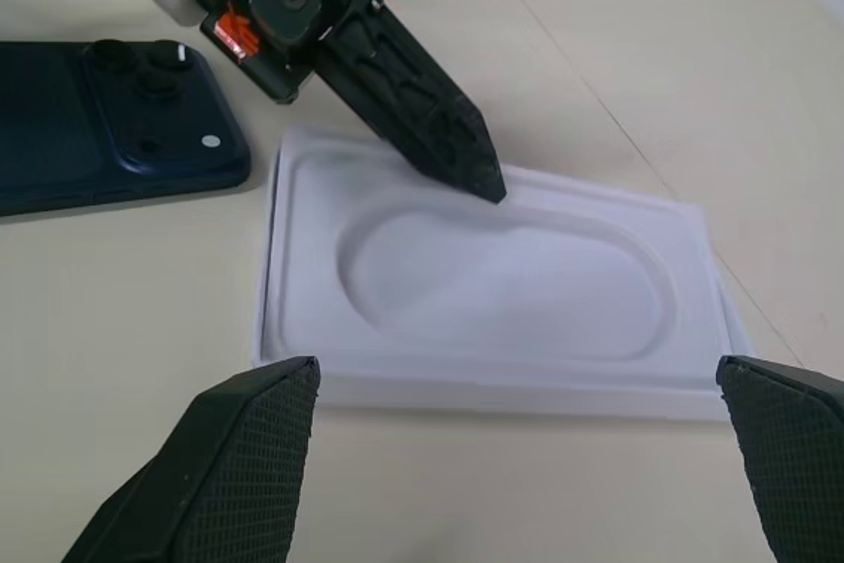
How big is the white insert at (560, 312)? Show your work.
Physical span ~ 17.8 cm
Opposite edges: (265, 257), (750, 348)
Apparent span = sqrt((750 - 265)**2 + (348 - 257)**2) = 493 px
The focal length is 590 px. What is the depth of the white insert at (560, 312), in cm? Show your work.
Depth = focal length * physical span / apparent span = 590 * 17.8 / 493 = 21.3 cm
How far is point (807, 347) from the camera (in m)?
0.235
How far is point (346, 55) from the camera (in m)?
0.184
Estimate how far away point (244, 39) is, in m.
0.174
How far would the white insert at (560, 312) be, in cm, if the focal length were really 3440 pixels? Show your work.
Depth = focal length * physical span / apparent span = 3440 * 17.8 / 493 = 124.2 cm
